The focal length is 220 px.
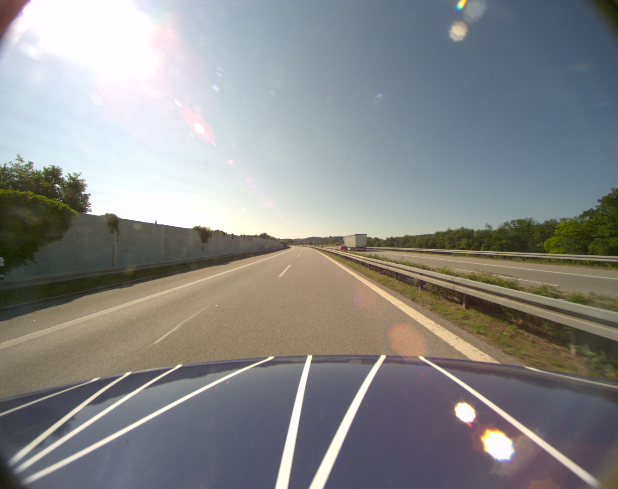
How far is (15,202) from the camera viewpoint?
25.1 ft

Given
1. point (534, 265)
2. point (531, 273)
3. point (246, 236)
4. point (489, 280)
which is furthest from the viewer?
point (246, 236)

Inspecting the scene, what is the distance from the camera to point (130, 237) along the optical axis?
1311cm

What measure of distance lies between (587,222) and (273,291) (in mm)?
110683

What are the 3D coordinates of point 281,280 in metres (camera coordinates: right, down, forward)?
(-1.36, 1.59, 10.25)

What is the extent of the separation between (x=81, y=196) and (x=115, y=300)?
1269cm

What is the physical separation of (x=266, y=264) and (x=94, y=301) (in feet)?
40.6

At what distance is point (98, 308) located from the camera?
6353 millimetres

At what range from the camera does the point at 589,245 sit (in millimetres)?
62065

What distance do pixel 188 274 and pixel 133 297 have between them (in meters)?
6.52

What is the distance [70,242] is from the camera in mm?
9764

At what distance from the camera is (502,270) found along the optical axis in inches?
533

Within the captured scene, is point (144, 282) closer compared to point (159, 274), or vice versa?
point (144, 282)

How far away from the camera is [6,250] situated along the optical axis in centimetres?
745

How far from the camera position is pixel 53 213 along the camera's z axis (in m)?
8.80

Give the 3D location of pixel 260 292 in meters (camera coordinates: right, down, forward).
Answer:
(-1.80, 1.64, 7.86)

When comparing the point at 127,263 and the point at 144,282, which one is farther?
the point at 127,263

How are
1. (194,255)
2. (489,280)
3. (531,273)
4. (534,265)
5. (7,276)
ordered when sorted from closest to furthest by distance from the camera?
1. (7,276)
2. (489,280)
3. (531,273)
4. (534,265)
5. (194,255)

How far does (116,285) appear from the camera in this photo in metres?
9.44

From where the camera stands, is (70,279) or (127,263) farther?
(127,263)

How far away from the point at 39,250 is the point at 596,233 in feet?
348

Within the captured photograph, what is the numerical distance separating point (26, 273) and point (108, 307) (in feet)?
16.7

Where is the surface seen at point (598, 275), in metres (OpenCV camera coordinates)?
(14.47, 1.45, 10.91)
